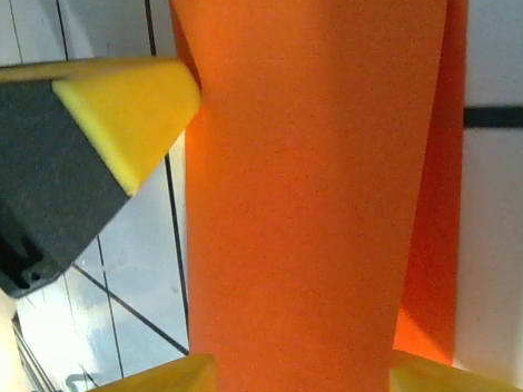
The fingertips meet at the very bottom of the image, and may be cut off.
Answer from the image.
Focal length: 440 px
fingertips to the orange sheet at column 309, row 40 under 20 cm? Reply YES or NO.
=> YES
